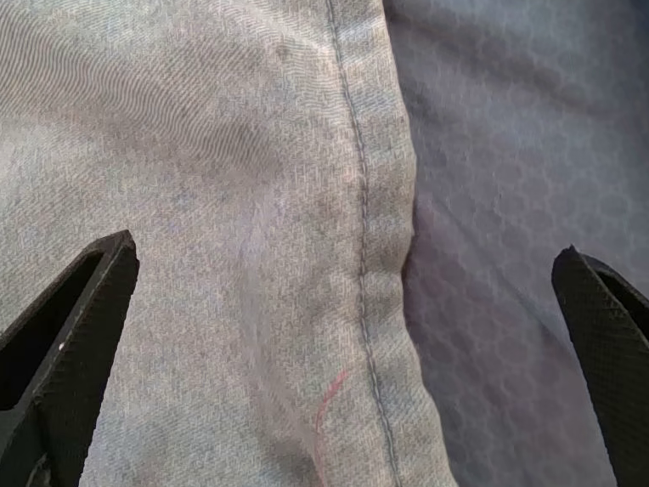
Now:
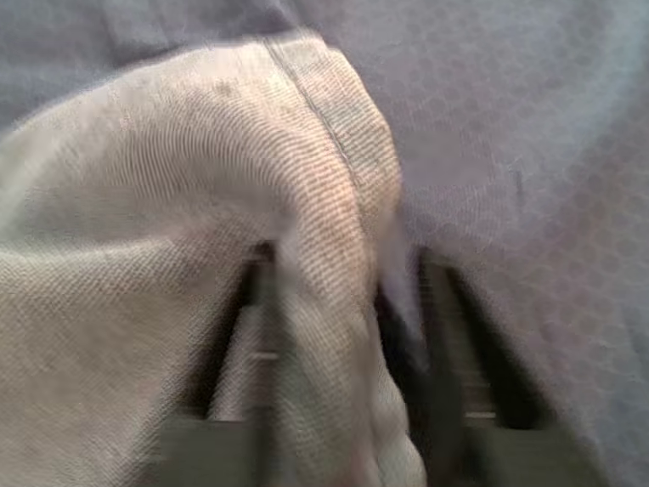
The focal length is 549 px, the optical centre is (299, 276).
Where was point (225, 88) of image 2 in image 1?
moved
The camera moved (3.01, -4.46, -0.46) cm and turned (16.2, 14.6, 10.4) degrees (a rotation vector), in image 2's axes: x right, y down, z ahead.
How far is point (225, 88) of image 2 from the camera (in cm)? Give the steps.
Same point in image 1: it moved, so can't triangulate
Depth: about 13.8 cm
